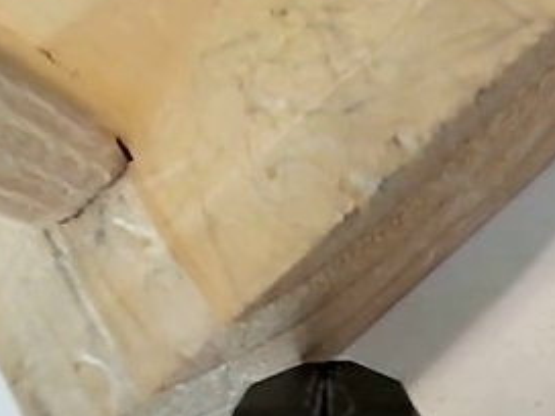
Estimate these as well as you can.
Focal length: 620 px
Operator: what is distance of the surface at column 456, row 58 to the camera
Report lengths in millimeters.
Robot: The surface at column 456, row 58 is at a depth of 79 mm.
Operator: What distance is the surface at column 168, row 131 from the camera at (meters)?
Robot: The camera sees the surface at column 168, row 131 at a depth of 0.09 m.
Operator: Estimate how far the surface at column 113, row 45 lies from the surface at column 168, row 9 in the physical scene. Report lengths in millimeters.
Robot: The estimated distance from the surface at column 113, row 45 to the surface at column 168, row 9 is 10 mm.
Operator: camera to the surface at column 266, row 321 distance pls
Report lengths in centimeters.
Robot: The surface at column 266, row 321 is at a depth of 8 cm.
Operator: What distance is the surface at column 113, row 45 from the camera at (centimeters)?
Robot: The z-distance from the camera to the surface at column 113, row 45 is 10 cm.
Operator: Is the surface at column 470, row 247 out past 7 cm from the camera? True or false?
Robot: True.
